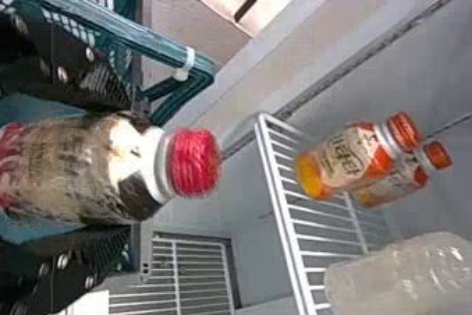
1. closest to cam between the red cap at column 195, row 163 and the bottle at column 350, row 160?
the red cap
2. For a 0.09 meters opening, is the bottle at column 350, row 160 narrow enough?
yes
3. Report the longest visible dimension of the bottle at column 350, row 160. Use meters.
0.130 meters
